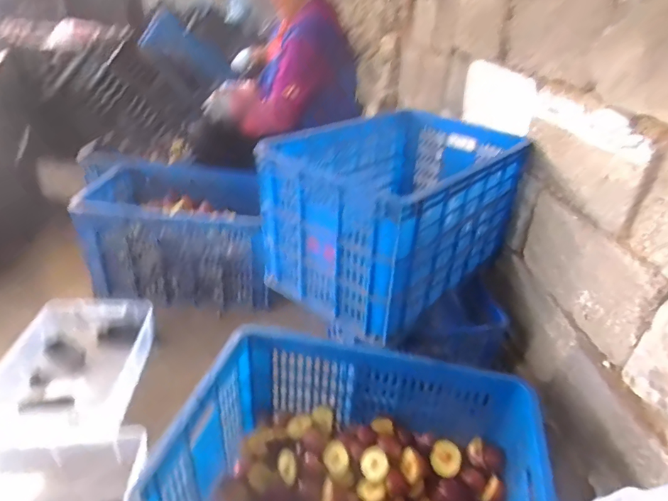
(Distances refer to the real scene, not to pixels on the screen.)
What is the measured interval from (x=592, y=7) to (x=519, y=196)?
45.6cm

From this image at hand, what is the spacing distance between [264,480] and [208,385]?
0.224 metres

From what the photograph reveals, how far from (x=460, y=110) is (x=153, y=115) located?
111.0cm

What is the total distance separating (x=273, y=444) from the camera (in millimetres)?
849

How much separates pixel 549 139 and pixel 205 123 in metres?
1.155

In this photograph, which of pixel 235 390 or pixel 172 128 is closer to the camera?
pixel 235 390

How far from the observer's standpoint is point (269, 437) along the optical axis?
0.865 m

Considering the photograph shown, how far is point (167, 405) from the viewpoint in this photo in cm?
105.9

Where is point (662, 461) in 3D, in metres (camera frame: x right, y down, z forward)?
(0.469, 0.301, 0.613)

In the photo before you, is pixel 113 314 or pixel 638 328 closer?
pixel 638 328

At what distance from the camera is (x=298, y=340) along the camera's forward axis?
84.2 centimetres

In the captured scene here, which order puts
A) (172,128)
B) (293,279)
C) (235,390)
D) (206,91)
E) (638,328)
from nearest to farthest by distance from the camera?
(638,328), (235,390), (293,279), (172,128), (206,91)

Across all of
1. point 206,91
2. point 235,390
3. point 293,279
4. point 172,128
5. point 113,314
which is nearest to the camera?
point 235,390

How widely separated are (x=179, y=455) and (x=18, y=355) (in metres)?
0.666

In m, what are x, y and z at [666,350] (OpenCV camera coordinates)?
(0.467, 0.141, 0.602)

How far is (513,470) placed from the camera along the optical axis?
76.7 centimetres

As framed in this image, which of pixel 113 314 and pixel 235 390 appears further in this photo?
pixel 113 314

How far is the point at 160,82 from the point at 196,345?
1.212m

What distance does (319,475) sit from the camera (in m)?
0.793

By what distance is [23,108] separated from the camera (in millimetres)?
2034

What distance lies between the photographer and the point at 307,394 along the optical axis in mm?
891

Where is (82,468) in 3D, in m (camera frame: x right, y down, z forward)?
(-0.483, 0.420, 0.894)

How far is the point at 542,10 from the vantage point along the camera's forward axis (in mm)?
788
